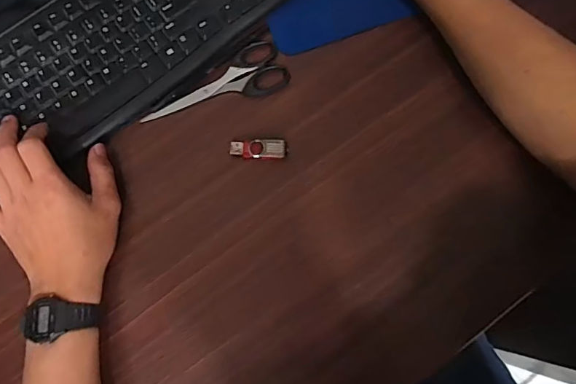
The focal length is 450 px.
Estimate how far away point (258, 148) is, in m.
0.427
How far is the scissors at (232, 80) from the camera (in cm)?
46.0
